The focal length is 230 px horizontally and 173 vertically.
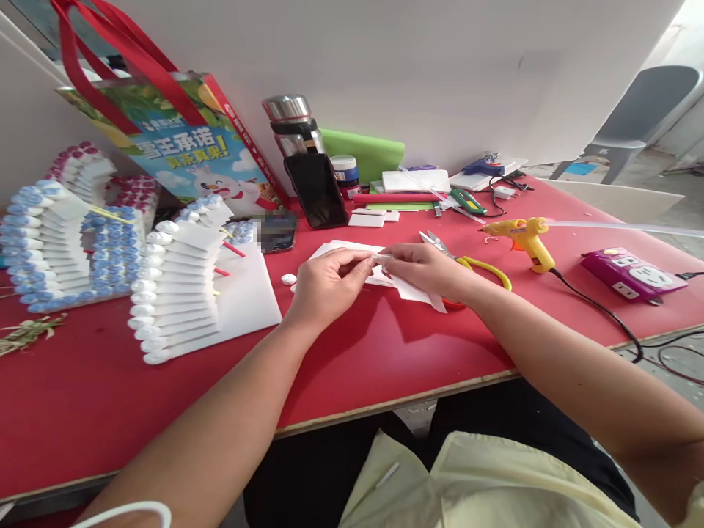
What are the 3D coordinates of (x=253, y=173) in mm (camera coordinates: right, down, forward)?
(-173, -216, 447)

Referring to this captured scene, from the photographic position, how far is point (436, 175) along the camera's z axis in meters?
0.52

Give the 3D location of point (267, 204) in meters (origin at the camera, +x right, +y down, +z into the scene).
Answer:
(-0.168, -0.162, 0.506)

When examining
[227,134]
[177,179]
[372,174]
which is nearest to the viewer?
[227,134]

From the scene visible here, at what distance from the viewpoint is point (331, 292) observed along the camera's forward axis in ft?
0.76

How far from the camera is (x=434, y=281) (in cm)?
21.6

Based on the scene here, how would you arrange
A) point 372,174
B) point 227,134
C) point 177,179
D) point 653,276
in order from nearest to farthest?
point 653,276
point 227,134
point 177,179
point 372,174

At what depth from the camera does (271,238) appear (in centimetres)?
47.3

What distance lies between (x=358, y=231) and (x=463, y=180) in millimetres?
321

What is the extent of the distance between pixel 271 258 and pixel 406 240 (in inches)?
9.34

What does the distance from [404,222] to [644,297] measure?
0.38 meters

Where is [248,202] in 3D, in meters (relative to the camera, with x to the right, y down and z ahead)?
(-0.199, -0.161, 0.494)

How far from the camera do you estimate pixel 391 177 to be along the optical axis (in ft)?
1.71

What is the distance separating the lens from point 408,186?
502 mm

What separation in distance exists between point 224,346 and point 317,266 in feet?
0.68

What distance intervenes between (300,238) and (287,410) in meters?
0.34

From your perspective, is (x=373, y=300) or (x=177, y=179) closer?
(x=373, y=300)

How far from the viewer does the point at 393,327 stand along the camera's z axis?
281 millimetres

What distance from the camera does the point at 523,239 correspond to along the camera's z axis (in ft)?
0.95

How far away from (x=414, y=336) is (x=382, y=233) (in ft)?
0.85

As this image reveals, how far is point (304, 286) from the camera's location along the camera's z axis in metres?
0.23

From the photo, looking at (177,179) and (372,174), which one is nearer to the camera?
(177,179)
